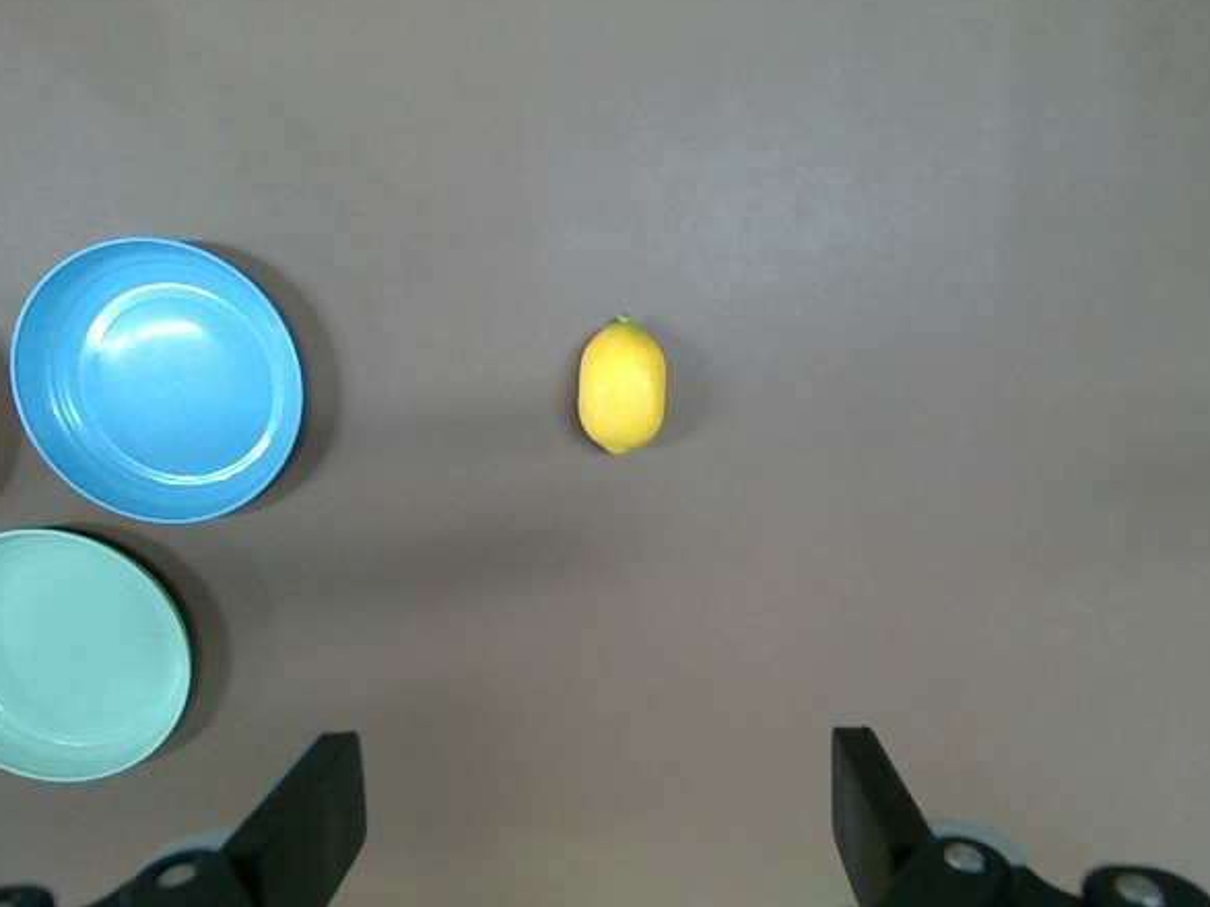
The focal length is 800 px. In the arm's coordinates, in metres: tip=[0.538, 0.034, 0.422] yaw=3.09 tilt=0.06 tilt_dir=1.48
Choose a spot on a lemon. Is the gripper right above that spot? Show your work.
Lemon: pixel (621, 370)
Going straight down, the gripper lands at: (632, 438)
Gap right in the image ~ -0.006 m
Gap up in the image ~ 0.047 m
Image right, in the arm's axes = (cos(yaw), sin(yaw)) = (cos(3.09), sin(3.09)) = (-0.999, 0.052)
Image up, in the arm's axes = (-sin(yaw), cos(yaw)) = (-0.052, -0.999)
Move = gap right * image right + gap up * image up = -0.006 * (-0.999, 0.052) + 0.047 * (-0.052, -0.999) = (0.004, -0.047) m
Target = tip + move = (0.538, 0.034) + (0.004, -0.047) = (0.542, -0.013) m
Length of the move = sqrt(0.004**2 + (-0.047)**2) = 0.047 m
Lined up (within 0.02 m)? 0.047 >= 0.02, so no
